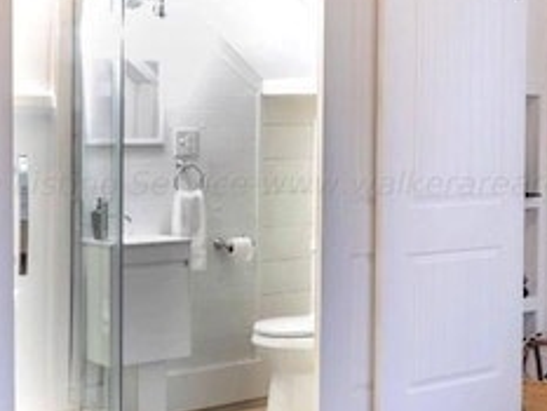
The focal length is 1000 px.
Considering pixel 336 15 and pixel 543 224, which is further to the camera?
pixel 543 224

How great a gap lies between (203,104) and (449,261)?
129cm

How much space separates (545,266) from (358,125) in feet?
4.66

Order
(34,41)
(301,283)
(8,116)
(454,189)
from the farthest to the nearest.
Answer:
1. (301,283)
2. (454,189)
3. (34,41)
4. (8,116)

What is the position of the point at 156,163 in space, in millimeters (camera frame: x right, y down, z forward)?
(-522, -188, 4417)

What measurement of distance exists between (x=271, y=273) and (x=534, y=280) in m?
1.19

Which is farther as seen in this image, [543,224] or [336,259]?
[543,224]

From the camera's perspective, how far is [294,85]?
4.63m

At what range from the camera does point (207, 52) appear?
455cm

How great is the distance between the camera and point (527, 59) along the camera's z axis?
457 centimetres

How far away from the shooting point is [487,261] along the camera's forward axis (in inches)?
171

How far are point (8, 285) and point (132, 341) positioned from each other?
47.2 inches

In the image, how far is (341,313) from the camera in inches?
153

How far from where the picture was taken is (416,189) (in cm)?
406

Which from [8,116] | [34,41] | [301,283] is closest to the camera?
[8,116]

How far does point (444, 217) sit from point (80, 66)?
1.57 metres

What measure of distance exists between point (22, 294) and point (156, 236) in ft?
3.00

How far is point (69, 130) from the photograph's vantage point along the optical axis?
3.68 meters

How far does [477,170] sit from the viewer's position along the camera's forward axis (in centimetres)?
429

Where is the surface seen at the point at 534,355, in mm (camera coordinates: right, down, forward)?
(1144, 668, 4705)

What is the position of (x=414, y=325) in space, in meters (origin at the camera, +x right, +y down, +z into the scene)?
(0.54, 0.47, 4.08)

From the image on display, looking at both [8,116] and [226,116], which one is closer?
[8,116]

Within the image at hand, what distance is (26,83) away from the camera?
3542 mm
